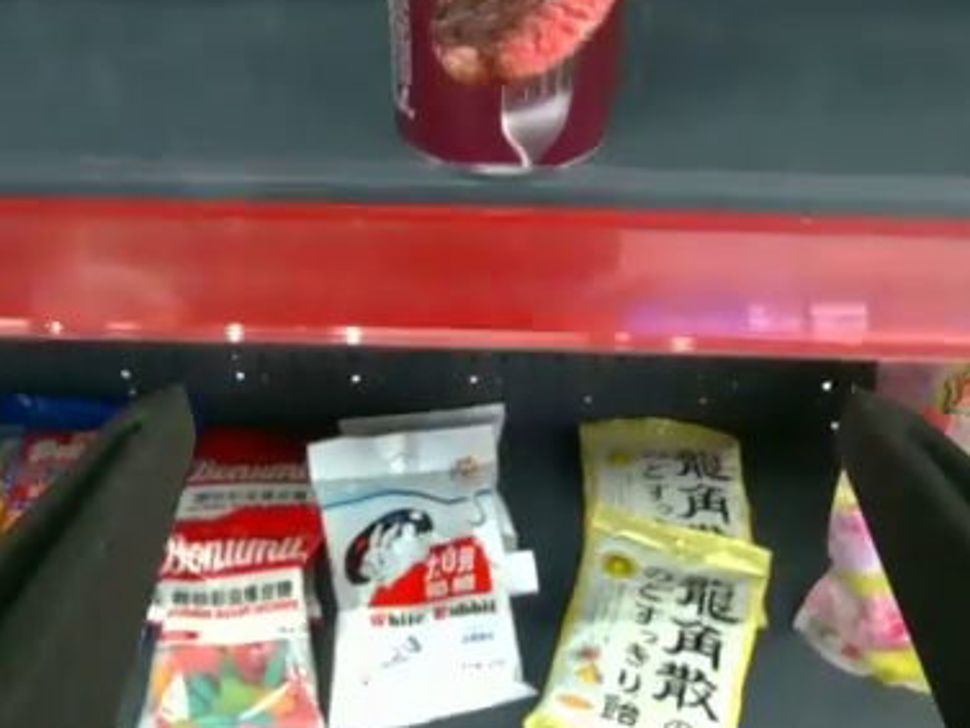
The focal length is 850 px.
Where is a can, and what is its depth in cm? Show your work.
Position in the image: (505, 45)
Edges: (394, 78), (616, 78)
Size in the image = 616 - 394 = 222 px
True size ≈ 6.2 cm
Distance = focal length * true size / size in the image = 850 * 6.2 / 222 = 23.7 cm
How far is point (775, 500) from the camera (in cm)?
68.7
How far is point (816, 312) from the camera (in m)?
0.24
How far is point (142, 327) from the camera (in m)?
0.25
